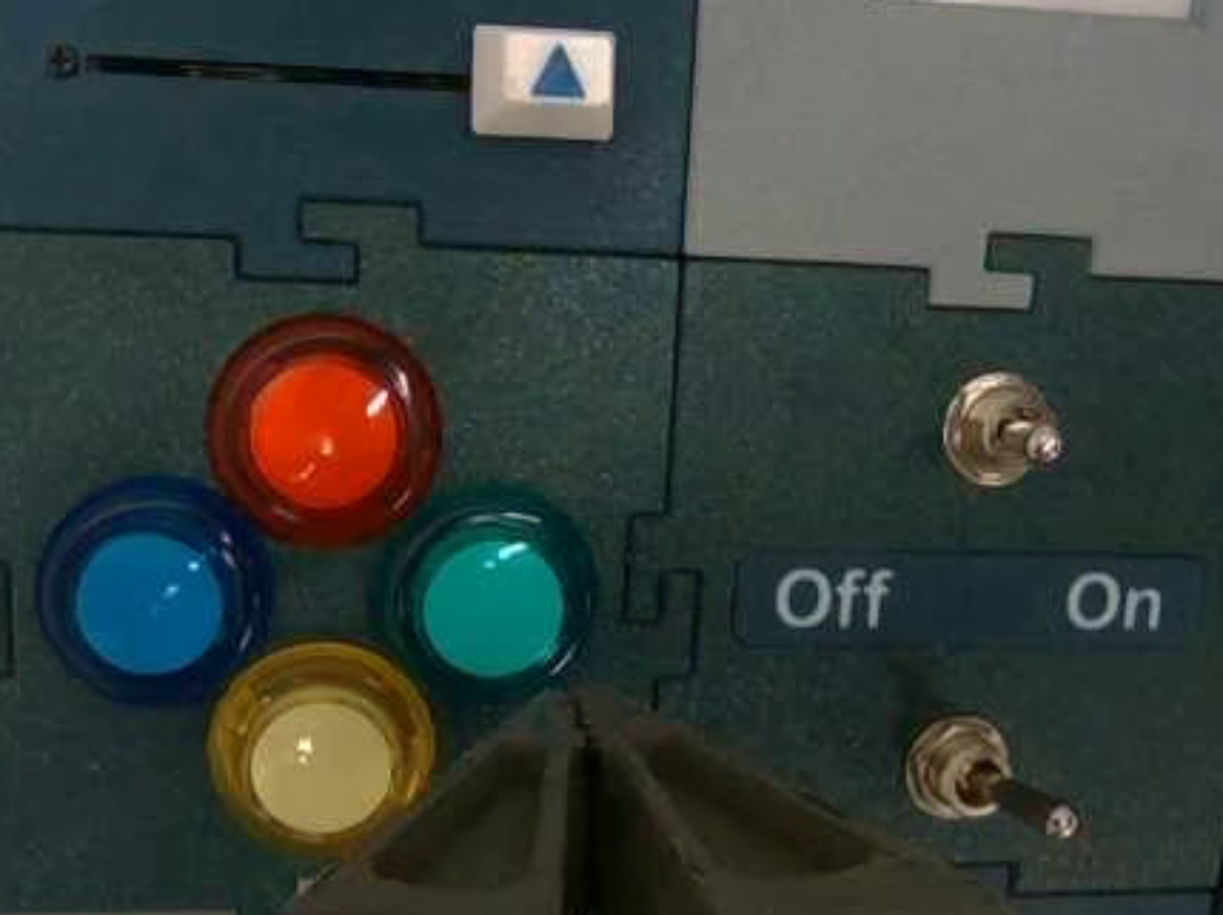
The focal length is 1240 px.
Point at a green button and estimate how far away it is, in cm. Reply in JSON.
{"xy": [488, 608], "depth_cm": 17.2}
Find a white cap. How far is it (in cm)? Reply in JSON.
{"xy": [543, 84], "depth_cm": 15.5}
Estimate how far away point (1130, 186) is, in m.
0.18
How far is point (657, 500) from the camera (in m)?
0.18
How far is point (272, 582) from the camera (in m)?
0.18
